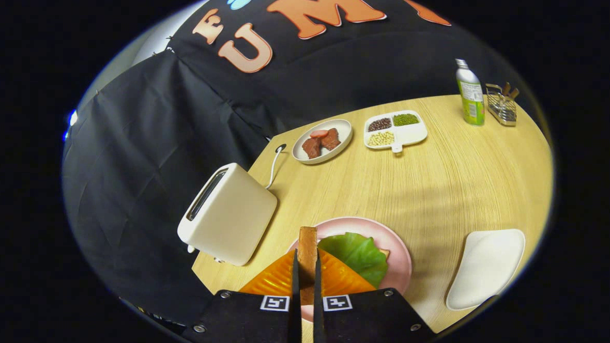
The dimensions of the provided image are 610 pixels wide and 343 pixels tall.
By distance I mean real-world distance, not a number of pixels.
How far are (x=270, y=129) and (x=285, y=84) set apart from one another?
0.392 m

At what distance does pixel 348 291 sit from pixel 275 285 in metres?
0.043

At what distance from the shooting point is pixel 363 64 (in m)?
0.477

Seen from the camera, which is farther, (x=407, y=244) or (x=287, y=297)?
(x=407, y=244)

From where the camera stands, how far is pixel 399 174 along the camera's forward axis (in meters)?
0.284

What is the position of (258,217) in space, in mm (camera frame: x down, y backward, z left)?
(114, -350, 103)

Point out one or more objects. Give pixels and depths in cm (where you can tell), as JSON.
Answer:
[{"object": "pink plate", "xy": [398, 248], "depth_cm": 17.1}, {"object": "wire holder", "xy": [502, 106]}, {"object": "wooden table", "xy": [437, 176], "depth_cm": 22.9}, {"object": "green bottle", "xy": [470, 93]}, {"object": "cream toaster", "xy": [228, 212], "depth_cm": 29.4}, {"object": "green leaf", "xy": [357, 253], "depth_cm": 18.4}]

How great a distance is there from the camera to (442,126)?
284 mm

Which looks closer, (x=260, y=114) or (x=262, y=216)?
(x=262, y=216)

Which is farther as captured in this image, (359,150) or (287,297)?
(359,150)

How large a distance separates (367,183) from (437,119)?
27.7 cm

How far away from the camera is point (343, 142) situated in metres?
0.419

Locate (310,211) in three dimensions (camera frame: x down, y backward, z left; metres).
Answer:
(0.095, -0.346, -0.012)

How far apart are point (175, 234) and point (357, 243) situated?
2.952 ft

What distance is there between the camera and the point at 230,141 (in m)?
0.990

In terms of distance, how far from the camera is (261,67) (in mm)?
670

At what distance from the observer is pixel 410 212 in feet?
0.725

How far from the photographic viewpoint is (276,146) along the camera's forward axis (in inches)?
28.58
